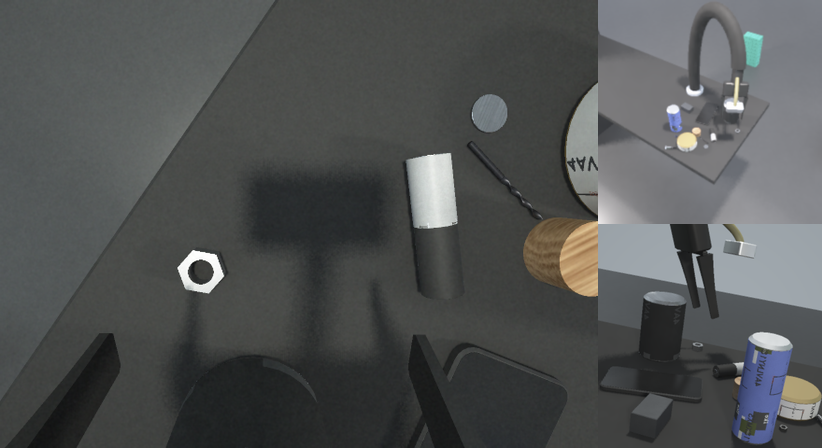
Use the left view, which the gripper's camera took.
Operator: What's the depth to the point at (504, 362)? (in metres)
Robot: about 0.200 metres
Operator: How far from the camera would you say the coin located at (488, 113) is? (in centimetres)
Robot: about 19.3 centimetres
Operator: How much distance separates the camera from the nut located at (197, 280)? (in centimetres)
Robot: about 18.2 centimetres
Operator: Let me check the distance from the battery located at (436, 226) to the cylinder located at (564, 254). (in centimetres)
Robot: about 6.4 centimetres
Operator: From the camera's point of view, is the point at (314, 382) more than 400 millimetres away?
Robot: no
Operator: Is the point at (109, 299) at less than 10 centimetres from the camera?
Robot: no
